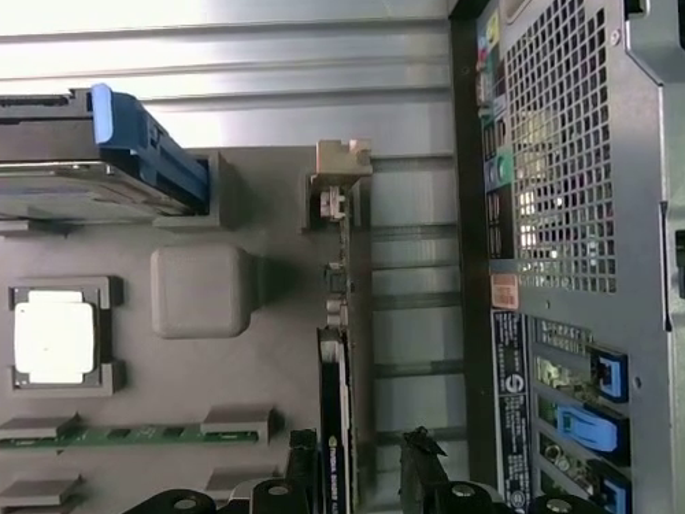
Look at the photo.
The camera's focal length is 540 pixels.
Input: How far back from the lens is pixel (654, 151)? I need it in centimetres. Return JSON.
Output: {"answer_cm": 15.1}
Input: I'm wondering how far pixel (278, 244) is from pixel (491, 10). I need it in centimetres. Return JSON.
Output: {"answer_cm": 16.5}
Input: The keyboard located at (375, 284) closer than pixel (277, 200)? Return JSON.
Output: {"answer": null}
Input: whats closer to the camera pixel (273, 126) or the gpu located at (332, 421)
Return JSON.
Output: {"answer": "gpu located at (332, 421)"}
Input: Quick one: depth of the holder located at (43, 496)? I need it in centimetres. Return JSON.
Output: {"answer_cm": 27.3}
